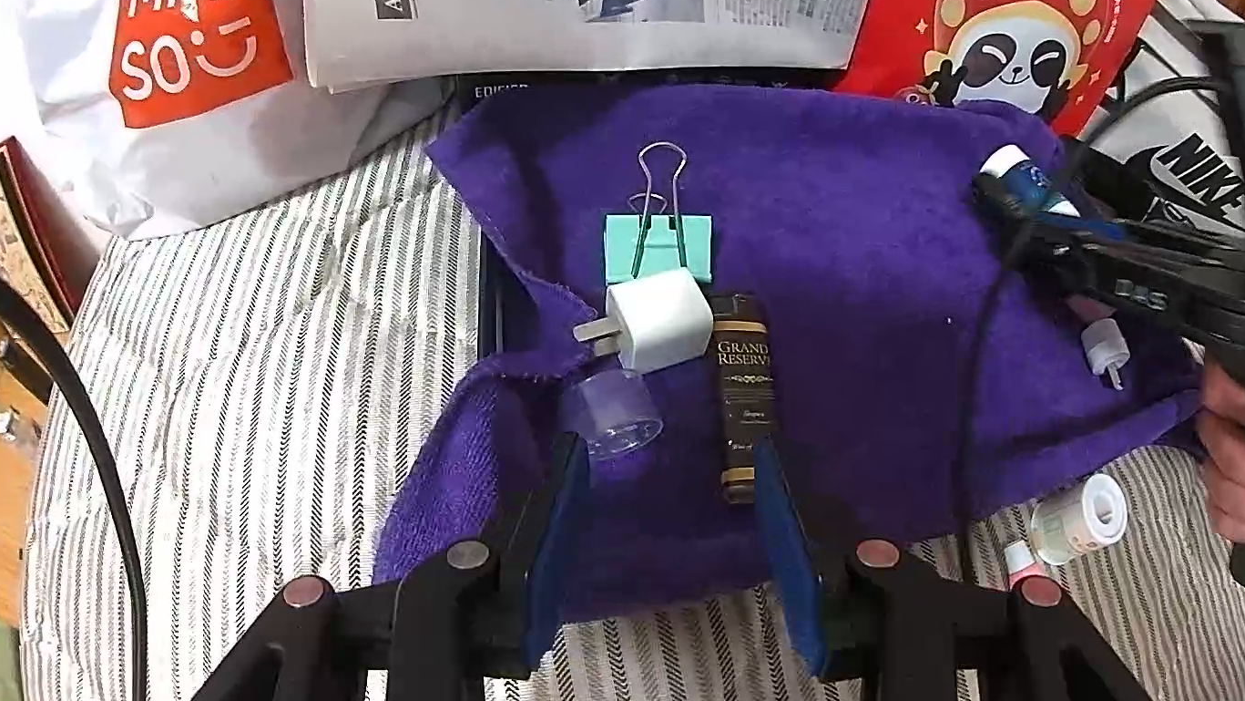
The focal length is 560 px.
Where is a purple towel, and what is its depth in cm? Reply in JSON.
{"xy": [844, 255], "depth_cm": 24.4}
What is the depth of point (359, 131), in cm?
23.2
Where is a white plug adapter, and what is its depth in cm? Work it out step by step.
Location: (658, 324)
Edges: (631, 280), (656, 371)
Apparent size = sqrt((656 - 631)**2 + (371 - 280)**2) = 94 px
True size ~ 3.2 cm
Distance = focal length * true size / apparent size = 560 * 3.2 / 94 = 19.1 cm
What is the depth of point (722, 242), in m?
0.237
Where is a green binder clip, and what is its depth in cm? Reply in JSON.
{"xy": [658, 242], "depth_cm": 21.3}
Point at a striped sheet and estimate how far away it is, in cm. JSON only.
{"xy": [251, 402], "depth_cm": 16.8}
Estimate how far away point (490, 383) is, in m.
0.148
